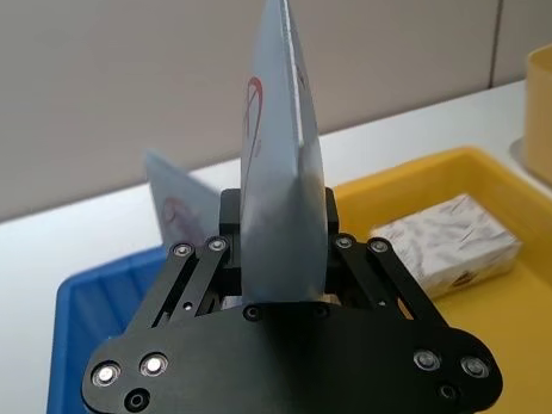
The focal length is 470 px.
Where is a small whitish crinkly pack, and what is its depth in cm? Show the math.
Pixel: (450, 243)
Edge pixels: (433, 207), (464, 285)
Span in the image = √((464 − 433)² + (285 − 207)²) = 84 px
Real span ≈ 6.5 cm
Depth = focal length × real span / span in the image = 470 × 6.5 / 84 = 36.4 cm
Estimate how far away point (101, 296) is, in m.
0.347
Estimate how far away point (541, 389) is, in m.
0.292
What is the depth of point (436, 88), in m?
0.618
